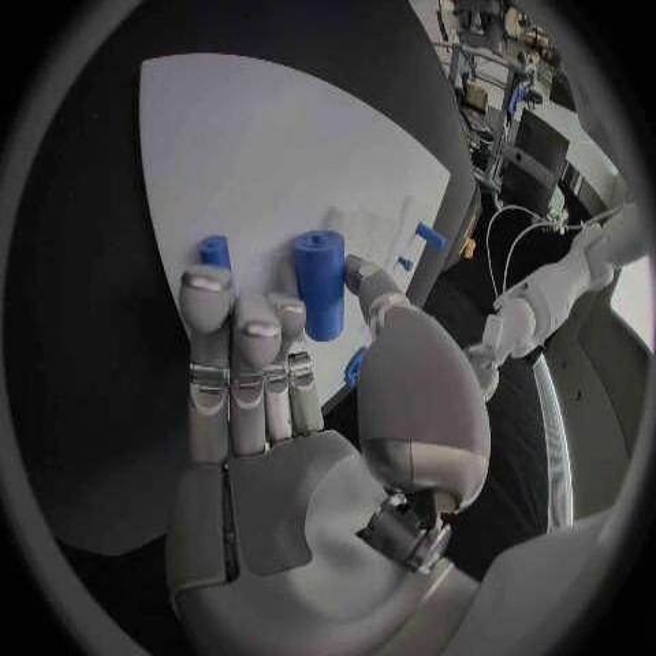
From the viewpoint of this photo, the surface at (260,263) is 11 centimeters away.
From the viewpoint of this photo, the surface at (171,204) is 6 centimeters away.
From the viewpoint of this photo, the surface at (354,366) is 35 centimeters away.
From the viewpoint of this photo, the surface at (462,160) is 24 centimeters away.
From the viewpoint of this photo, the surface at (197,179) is 6 centimeters away.
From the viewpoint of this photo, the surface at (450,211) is 33 centimeters away.
